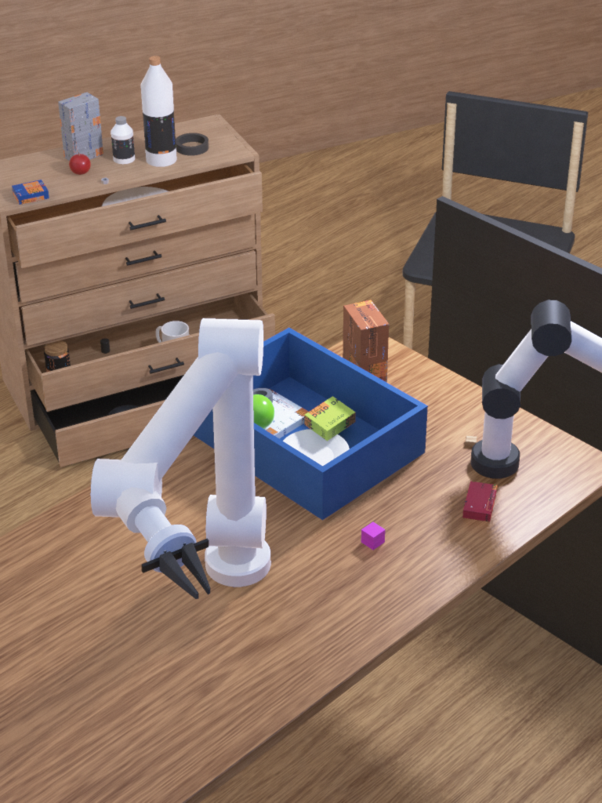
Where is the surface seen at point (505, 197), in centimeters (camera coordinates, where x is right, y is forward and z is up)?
(77.0, 572.1, 77.0)

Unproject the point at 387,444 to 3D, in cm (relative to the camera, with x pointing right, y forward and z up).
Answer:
(17.1, 300.6, -8.5)

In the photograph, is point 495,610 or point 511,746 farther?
point 495,610

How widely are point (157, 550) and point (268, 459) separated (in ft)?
2.24

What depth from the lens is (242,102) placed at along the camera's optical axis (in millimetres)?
5767

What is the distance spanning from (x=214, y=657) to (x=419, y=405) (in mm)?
706

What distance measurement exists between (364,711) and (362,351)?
3.179 ft

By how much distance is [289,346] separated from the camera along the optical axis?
3.29 m

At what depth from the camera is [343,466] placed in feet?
9.60

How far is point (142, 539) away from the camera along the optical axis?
2.91 metres

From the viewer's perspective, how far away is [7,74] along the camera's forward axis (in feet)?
17.38

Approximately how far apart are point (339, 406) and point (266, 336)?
1450 mm

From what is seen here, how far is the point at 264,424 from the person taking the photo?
311.8 cm

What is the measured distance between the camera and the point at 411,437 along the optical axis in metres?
3.06

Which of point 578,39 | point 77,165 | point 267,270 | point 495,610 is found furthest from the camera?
point 578,39

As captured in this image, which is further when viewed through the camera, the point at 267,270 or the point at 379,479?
the point at 267,270

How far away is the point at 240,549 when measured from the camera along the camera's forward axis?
278.1cm
